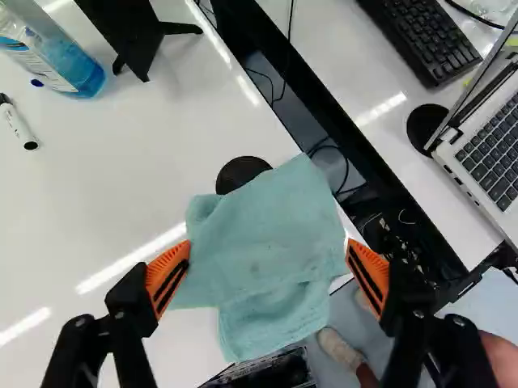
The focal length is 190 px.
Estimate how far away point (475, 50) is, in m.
0.293
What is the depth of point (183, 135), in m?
0.289
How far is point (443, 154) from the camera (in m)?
0.265
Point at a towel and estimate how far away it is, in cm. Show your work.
Location: (267, 251)
Endpoints: (232, 190), (280, 348)
Size in pixels = sqrt((280 - 232)**2 + (348 - 190)**2) = 165 px
Actual size ~ 19.7 cm
Distance from the camera = focal length * actual size / size in pixels = 190 * 19.7 / 165 = 22.7 cm
